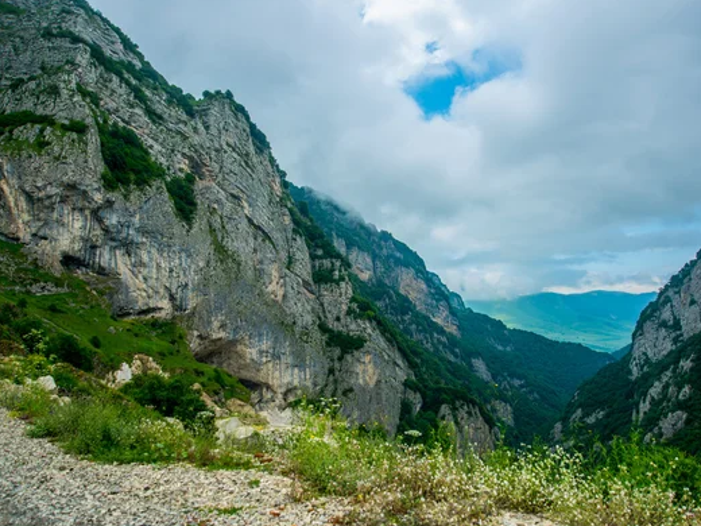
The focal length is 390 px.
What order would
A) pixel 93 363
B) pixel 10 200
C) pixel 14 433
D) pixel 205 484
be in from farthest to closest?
pixel 10 200 → pixel 93 363 → pixel 14 433 → pixel 205 484

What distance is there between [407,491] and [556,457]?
10.8ft

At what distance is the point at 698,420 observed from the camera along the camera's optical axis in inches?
2835

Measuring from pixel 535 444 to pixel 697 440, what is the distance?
78.0 meters

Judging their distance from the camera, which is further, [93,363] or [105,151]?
[105,151]

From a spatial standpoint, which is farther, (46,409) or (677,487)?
(46,409)

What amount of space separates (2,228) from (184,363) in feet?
98.4

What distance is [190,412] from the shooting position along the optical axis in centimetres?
2079

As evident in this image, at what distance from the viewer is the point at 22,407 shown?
51.6 feet

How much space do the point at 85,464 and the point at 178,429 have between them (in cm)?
366

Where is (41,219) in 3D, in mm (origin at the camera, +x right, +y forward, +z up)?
(-43485, 56775, 6118)

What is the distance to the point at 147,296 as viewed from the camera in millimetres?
63554

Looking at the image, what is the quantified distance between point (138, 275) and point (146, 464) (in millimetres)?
60461

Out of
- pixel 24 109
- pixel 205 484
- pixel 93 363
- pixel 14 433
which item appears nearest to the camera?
pixel 205 484

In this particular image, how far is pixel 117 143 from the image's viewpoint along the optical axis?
243 feet

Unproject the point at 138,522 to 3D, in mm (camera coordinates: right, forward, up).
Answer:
(-3610, 6768, -4439)

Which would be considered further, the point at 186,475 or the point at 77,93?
the point at 77,93

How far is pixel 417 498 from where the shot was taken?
23.3ft

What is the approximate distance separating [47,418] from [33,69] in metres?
96.2

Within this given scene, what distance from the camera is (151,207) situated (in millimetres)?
68943

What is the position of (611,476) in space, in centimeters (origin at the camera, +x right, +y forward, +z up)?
(490, 708, -401)

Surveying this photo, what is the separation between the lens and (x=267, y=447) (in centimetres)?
1317

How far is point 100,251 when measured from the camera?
6041 centimetres
